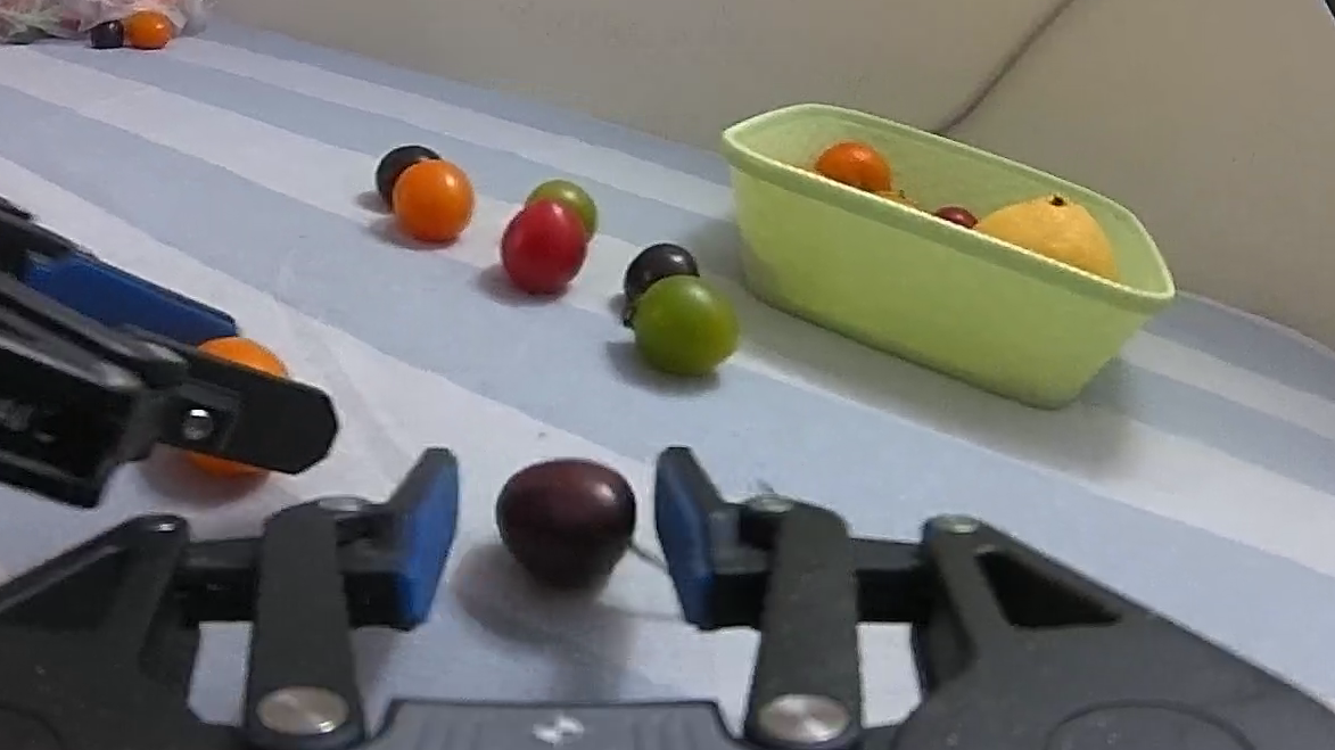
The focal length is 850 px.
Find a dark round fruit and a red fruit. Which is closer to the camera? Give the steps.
Dark round fruit: pixel (562, 514), depth ≈ 14.0 cm
Red fruit: pixel (544, 242), depth ≈ 26.6 cm
Depths: 14.0 < 26.6
Answer: dark round fruit
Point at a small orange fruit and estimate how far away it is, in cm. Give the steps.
Pixel: (430, 197)
Edges: (433, 159), (433, 242)
Apparent span = 242 - 159 = 83 px
Physical span ≈ 2.9 cm
Depth = focal length * physical span / apparent span = 850 * 2.9 / 83 = 29.7 cm
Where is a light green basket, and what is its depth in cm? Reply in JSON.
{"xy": [967, 304], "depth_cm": 24.3}
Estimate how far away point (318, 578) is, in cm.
8.0
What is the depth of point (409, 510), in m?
0.109
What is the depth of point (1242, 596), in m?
0.166
